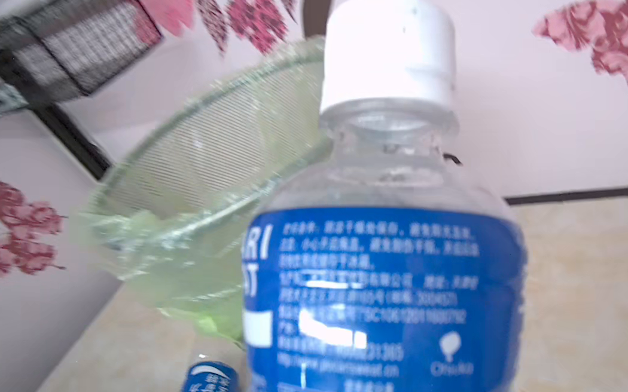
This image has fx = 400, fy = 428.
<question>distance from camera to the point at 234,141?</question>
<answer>19.5 inches.</answer>
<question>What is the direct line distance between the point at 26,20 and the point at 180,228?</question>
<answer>23.8 inches.</answer>
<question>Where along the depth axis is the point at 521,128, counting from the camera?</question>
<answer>20.5 inches.</answer>
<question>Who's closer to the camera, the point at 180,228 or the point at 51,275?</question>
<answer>The point at 180,228.</answer>
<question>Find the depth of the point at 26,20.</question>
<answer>27.8 inches.</answer>
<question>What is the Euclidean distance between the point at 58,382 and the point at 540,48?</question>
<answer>33.8 inches.</answer>
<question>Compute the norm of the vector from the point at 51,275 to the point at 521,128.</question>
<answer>33.7 inches.</answer>
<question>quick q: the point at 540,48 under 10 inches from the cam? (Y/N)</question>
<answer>N.</answer>
